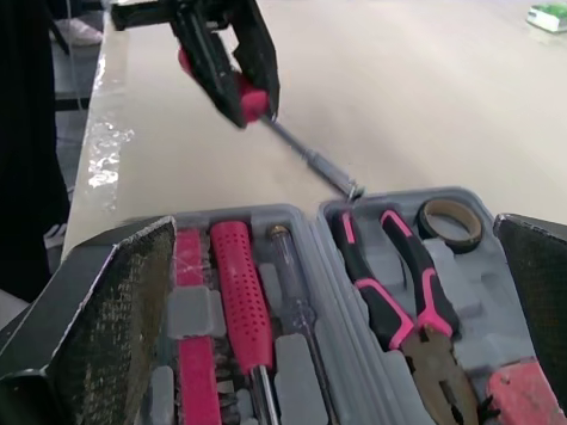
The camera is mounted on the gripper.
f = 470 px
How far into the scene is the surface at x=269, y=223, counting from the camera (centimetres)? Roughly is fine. Looks like 30 centimetres.
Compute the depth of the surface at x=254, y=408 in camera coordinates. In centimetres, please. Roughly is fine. 22 centimetres.
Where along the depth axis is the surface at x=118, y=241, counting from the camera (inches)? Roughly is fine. Looks like 3 inches.
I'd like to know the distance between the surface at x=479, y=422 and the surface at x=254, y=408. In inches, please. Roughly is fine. Roughly 4 inches.
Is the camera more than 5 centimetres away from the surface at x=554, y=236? Yep.
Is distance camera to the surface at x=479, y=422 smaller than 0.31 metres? Yep.
